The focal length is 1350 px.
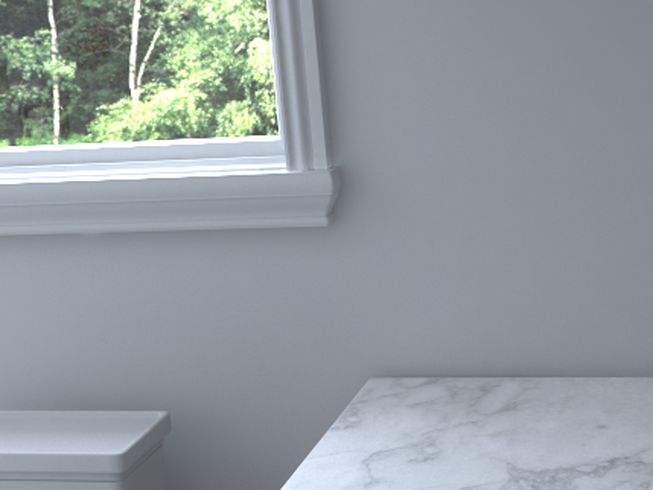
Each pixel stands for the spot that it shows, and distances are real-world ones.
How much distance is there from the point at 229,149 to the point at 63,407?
58 cm

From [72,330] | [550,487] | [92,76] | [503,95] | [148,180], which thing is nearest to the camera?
[550,487]

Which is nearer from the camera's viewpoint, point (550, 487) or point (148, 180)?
point (550, 487)

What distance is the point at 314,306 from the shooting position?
2.35 meters

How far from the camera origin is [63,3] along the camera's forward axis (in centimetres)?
1433

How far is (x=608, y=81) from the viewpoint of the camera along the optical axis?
211 cm

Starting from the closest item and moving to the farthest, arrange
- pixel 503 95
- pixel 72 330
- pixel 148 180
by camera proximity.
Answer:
pixel 503 95 → pixel 148 180 → pixel 72 330

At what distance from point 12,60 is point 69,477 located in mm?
12622

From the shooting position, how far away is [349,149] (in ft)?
7.43

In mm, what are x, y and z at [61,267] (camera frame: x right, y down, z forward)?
(-470, 37, 2477)

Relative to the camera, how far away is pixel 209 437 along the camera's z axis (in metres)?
2.47

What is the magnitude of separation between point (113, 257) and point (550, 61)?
2.81 ft

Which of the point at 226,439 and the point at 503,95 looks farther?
the point at 226,439

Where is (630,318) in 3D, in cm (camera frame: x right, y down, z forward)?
(50, 12, 219)

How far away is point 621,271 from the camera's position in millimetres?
2176

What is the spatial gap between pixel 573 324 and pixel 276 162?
1.89 feet

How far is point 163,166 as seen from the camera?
240 centimetres

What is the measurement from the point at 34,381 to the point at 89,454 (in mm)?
368

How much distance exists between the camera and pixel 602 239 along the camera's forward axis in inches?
85.6

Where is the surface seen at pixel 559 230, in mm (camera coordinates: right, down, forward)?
(381, -23, 2192)

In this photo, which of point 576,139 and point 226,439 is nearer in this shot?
point 576,139

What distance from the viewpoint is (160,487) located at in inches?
93.7

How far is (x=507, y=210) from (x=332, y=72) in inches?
14.6
